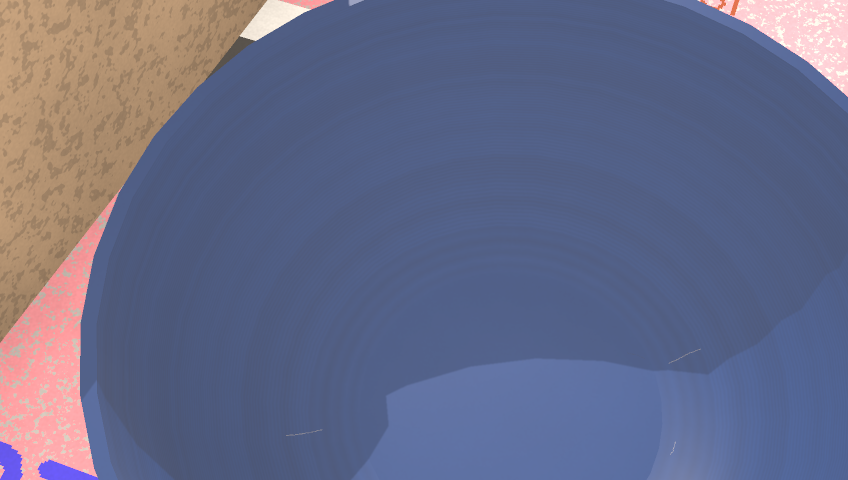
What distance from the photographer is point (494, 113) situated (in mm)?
290

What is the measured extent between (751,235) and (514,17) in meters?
0.071

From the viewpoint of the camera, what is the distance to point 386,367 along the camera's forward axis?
28.2 centimetres

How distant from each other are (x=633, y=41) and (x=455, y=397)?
8.8 cm

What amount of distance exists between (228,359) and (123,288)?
0.033 meters

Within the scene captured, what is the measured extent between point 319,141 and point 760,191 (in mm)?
97

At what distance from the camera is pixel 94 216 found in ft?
0.999

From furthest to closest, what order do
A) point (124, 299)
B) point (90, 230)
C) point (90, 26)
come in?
1. point (90, 230)
2. point (90, 26)
3. point (124, 299)

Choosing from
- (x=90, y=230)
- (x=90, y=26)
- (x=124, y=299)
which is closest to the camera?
(x=124, y=299)

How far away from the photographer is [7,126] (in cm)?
25.6

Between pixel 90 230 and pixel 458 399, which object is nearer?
pixel 458 399

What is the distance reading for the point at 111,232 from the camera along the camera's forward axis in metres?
0.241

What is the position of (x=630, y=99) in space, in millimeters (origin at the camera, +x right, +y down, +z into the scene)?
(46, -32, 283)

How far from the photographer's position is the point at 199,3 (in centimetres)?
30.6

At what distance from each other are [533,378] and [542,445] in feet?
0.051

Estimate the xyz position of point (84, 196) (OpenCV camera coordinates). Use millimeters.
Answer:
(-80, -10, 296)

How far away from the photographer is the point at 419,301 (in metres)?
0.289

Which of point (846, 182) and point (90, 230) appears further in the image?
point (90, 230)

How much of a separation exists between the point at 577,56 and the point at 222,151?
0.082 m

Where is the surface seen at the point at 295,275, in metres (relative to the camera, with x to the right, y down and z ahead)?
(-0.029, 0.008, 0.282)

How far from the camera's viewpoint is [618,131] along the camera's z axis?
28.7 cm

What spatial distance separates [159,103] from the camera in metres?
0.309

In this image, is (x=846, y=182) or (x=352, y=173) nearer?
(x=846, y=182)
